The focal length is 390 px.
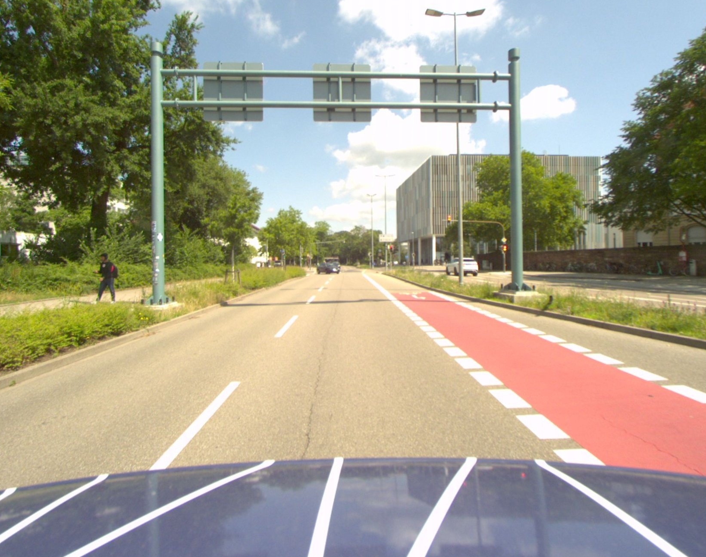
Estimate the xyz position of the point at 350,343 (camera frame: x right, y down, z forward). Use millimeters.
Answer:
(-75, 1272, 7748)

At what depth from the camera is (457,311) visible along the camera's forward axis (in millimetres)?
11645

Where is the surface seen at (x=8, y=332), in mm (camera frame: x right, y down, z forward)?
(-5731, 891, 6340)

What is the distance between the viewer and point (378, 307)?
13232 mm

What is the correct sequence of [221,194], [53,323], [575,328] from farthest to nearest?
1. [221,194]
2. [575,328]
3. [53,323]

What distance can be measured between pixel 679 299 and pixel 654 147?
17800 millimetres

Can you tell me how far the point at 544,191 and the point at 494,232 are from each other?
801 cm

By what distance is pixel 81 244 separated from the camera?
20.6m

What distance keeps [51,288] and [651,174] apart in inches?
1351

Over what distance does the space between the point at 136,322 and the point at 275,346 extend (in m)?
3.72

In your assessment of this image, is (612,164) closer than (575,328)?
No

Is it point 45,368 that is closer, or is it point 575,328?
point 45,368

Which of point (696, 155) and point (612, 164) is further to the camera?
point (612, 164)

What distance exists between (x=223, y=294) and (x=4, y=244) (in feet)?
87.7

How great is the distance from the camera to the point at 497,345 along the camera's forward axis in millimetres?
7248

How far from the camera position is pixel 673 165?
979 inches

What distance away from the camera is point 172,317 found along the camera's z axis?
34.7 ft

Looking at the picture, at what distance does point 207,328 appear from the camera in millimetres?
9892

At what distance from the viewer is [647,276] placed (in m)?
29.8

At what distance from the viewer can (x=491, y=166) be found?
54.8 meters

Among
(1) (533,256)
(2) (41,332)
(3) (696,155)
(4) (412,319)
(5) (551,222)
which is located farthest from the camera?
(5) (551,222)

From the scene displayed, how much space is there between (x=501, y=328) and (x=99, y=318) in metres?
8.35

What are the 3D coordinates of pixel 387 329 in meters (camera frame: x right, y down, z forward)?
(0.76, 1.17, 9.15)
